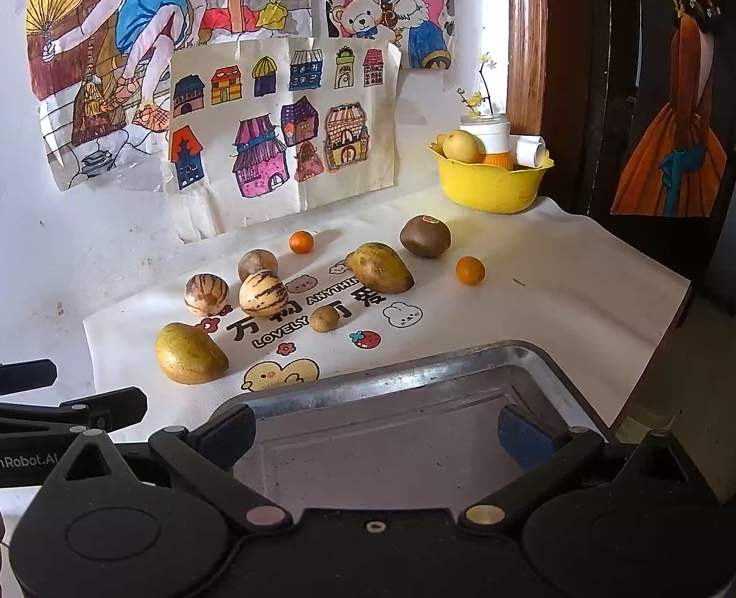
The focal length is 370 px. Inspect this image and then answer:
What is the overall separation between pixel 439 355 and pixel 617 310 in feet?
0.830

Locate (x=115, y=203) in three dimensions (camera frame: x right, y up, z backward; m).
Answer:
(-0.319, 0.124, -0.384)

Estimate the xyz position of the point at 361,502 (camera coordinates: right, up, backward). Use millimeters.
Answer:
(-5, -140, -233)

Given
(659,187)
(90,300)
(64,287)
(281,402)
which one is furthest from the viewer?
(659,187)

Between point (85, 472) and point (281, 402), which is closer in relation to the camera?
point (85, 472)

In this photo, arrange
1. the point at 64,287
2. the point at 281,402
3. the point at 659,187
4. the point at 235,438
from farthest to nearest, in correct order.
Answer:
the point at 659,187, the point at 64,287, the point at 281,402, the point at 235,438

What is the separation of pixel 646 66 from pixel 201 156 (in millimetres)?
966

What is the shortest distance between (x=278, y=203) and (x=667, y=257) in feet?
3.986

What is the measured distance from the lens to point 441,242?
469 millimetres

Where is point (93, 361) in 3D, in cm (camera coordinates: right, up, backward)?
(-32.3, -6.9, -34.9)

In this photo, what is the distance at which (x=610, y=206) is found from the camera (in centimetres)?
80.3

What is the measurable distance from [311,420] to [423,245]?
0.883ft

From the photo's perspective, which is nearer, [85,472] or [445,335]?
[85,472]

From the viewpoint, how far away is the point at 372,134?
22.02 inches

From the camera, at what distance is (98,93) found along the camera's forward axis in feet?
0.987

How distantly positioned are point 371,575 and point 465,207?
24.57 inches

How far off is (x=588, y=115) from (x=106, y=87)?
34.85 inches

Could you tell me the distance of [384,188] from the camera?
24.79 inches

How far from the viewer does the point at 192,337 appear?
1.014 feet

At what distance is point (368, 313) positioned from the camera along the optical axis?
15.88 inches

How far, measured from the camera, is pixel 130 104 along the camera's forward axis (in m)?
0.336

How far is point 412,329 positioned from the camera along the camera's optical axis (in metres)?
0.380

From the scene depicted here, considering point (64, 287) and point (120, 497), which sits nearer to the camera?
point (120, 497)
